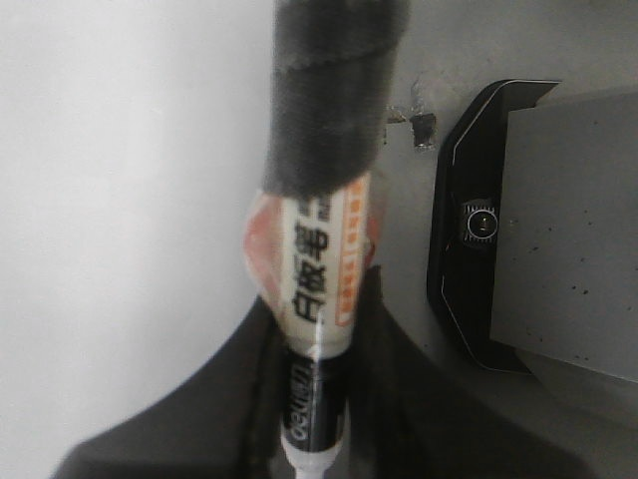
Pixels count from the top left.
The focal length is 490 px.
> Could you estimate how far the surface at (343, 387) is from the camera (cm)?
I'd say 10.4 cm.
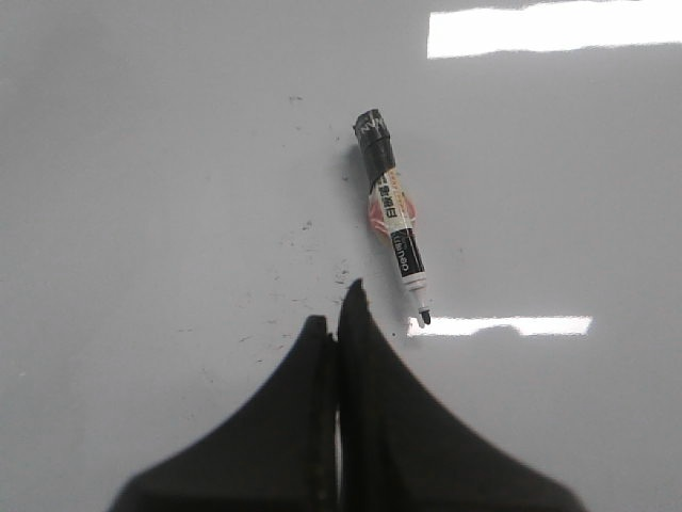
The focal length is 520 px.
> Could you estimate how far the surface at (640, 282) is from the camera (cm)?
I'd say 32.6 cm.
